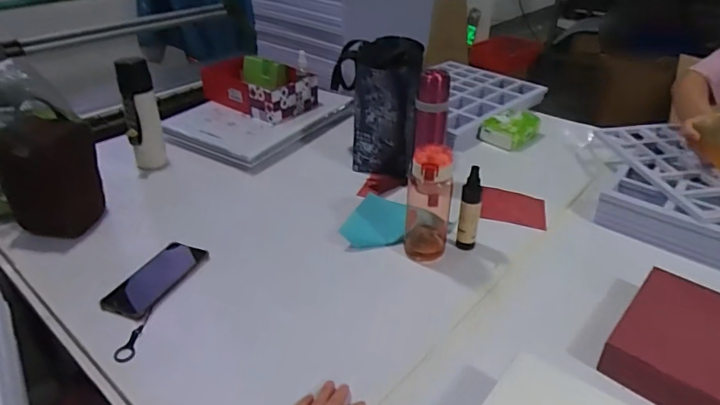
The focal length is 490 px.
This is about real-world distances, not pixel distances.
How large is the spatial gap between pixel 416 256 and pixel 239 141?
1.768 feet

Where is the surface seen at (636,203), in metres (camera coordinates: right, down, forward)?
(0.516, 0.002, 0.913)

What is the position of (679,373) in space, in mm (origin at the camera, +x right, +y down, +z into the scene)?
(395, 212, 603)

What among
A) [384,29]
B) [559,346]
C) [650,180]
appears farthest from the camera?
[384,29]

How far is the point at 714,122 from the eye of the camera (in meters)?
0.916

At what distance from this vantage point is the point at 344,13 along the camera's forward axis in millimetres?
1310

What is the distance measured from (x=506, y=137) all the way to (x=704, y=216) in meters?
0.473

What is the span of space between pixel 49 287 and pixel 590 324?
918 mm

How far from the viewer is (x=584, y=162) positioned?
1.192m

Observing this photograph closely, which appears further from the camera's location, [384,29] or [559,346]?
[384,29]

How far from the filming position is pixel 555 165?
119.8cm

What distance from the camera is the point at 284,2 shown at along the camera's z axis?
1409 millimetres

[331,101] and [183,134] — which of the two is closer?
[183,134]

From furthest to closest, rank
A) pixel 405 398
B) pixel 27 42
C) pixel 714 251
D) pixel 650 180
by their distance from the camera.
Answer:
pixel 27 42 → pixel 650 180 → pixel 714 251 → pixel 405 398

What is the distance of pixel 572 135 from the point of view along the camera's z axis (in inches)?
49.27

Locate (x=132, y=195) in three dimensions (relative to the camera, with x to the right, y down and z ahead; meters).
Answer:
(-0.491, -0.016, 1.052)

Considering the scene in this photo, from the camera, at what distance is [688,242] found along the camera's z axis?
2.850 feet

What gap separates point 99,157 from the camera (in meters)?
0.979

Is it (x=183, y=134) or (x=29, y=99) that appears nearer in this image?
(x=29, y=99)

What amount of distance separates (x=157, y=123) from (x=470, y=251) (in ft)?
2.555

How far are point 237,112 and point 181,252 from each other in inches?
22.26

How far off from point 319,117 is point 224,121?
0.253m

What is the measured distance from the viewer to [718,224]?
2.781 ft
